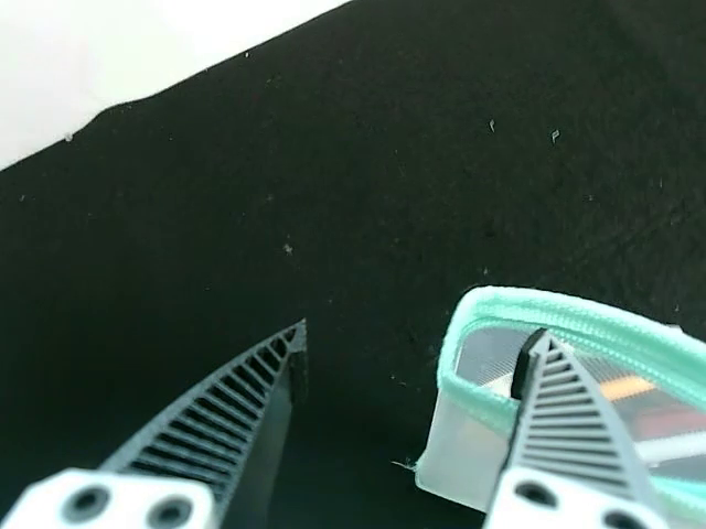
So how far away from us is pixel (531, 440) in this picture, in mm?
89 mm.

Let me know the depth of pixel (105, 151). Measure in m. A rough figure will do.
0.38 m.

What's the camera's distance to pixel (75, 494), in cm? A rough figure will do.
7 cm.

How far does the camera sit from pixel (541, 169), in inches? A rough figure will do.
13 in.

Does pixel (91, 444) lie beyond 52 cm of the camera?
No.

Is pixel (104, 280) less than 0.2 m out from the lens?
No.

